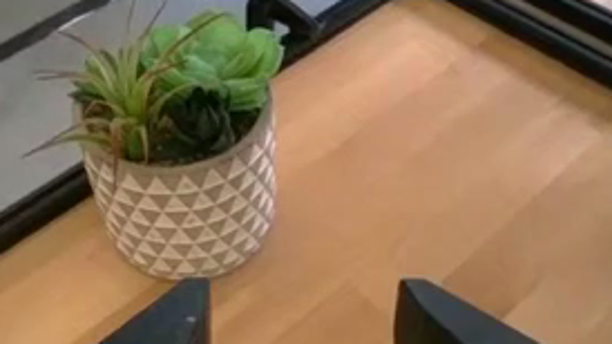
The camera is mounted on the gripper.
the spot at pixel column 168, row 1 z distance from camera:
220.7 cm
the spot at pixel column 548, row 269 z distance from camera:
54.0 cm
the spot at pixel column 336, row 128 z distance from camera:
62.5 cm
